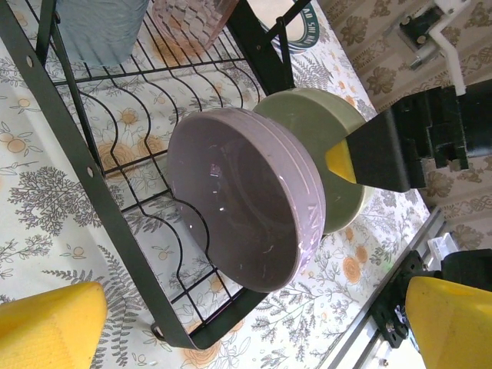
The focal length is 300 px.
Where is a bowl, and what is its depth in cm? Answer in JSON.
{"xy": [238, 167], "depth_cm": 27.6}
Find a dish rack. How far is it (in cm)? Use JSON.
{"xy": [55, 94], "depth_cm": 21.1}
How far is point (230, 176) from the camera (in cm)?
28.4
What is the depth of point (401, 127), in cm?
20.3
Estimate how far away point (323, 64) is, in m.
0.614
